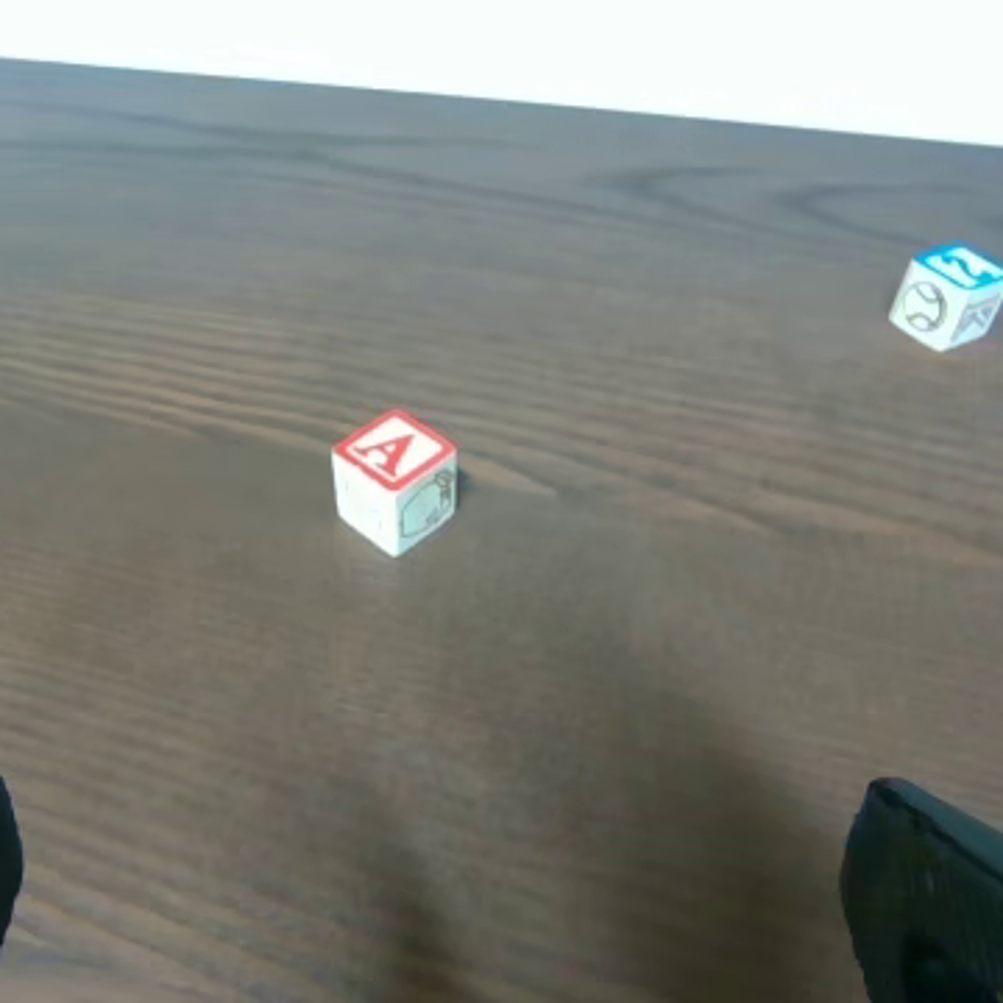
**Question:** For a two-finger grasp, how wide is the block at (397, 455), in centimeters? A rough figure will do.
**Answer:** 4 centimeters

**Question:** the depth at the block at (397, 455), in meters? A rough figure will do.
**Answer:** 0.29 meters

